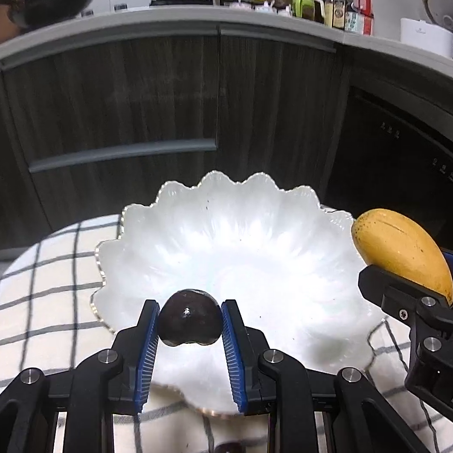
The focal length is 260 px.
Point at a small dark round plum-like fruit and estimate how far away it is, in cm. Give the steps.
Location: (190, 323)
Edges: (188, 289), (190, 343)
Size in the image = √((190 - 188)² + (343 - 289)²) = 54 px
Physical size ≈ 2.4 cm
Distance = focal length × physical size / size in the image = 260 × 2.4 / 54 = 11.6 cm
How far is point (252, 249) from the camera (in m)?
0.323
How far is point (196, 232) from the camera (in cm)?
33.1
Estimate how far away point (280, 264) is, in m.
0.306
